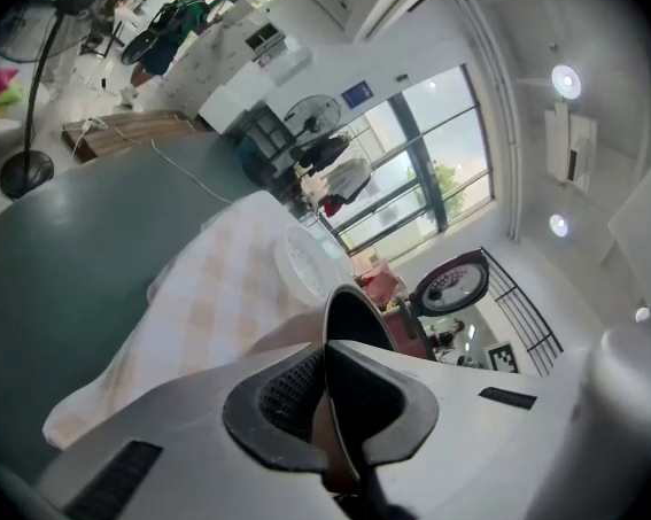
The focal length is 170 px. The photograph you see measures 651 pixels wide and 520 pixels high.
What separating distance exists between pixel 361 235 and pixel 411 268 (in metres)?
1.752

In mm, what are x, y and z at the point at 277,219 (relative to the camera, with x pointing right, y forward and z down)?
(-124, 433, -104)

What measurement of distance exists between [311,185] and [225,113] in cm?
181.4

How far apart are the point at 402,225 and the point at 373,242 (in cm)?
81.7

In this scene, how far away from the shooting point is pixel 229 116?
169.0 cm

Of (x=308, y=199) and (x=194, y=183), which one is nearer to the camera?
(x=194, y=183)

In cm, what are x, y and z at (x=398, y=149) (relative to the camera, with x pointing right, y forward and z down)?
(140.7, 284.5, -209.6)

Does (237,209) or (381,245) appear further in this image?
(381,245)

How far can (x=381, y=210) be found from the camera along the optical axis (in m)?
3.726

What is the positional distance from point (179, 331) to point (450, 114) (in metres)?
4.484

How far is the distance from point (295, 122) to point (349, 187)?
1.351m

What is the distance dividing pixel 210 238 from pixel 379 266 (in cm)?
311.7

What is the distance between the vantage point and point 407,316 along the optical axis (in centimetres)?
43.3

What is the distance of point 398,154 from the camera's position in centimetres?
292.1

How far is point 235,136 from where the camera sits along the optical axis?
6.784 ft

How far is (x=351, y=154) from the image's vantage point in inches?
109.99

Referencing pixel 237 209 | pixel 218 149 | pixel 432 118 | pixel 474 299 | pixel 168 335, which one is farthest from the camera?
pixel 432 118

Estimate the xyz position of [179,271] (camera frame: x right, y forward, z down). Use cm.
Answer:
(-16.7, 16.5, 1.4)

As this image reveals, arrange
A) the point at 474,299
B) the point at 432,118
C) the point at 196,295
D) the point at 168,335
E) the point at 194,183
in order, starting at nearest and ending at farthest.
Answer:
the point at 168,335, the point at 196,295, the point at 474,299, the point at 194,183, the point at 432,118

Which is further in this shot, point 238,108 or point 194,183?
point 238,108

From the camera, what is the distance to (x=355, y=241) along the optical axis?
4.223 m

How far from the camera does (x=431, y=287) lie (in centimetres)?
49.2

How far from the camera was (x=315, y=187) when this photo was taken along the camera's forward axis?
3.081m
